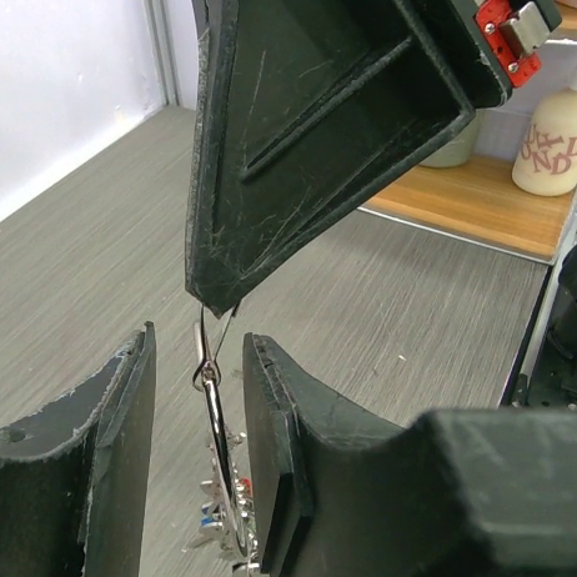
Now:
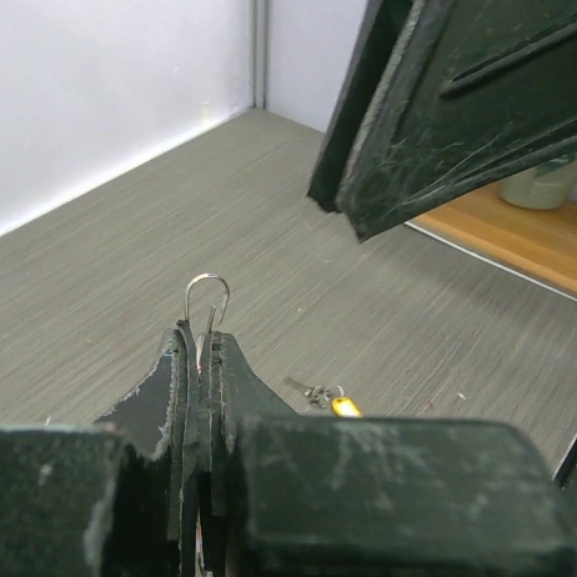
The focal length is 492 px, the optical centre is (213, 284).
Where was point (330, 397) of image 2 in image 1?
hidden
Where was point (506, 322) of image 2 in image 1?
[434, 280]
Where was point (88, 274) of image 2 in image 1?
[20, 300]
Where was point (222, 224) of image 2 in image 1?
[151, 227]
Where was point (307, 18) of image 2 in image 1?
hidden
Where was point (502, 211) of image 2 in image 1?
[416, 173]
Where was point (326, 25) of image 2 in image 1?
hidden
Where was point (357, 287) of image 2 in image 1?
[291, 269]
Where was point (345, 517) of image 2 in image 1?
on the gripper
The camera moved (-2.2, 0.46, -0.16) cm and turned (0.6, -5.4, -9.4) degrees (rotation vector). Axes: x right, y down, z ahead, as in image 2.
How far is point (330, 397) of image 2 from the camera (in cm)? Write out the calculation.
In image 1: hidden, so can't triangulate
Depth ≈ 49.3 cm
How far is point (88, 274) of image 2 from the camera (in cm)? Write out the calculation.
In image 1: (20, 300)
Lens distortion: small
With the camera's turn undone = (20, 300) rotated by (-0.6, 5.4, 9.4) degrees = (71, 278)
Parallax in x = 71 − 88 = -17 px
Pixels from centre = 71 − 213 = -142 px
Depth = (focal length × move right − pixels from centre × move ahead) / parallax = (492 × (-2.2) − (-142) × (-0.16)) / (-17) = (-1082.4 − 22.72) / (-17) = -1105.12 / (-17) = 65.0 cm
